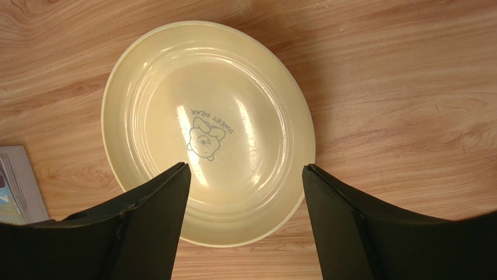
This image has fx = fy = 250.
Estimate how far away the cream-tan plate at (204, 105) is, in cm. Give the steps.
Physical span ≈ 19.4 cm
Edges: (120, 57), (298, 205)
Apparent span = √((298 - 120)² + (205 - 57)²) = 231 px
Depth = focal length × physical span / apparent span = 250 × 19.4 / 231 = 21.0 cm
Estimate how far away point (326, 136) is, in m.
0.223
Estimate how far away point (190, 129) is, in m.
0.235
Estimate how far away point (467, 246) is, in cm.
4.1
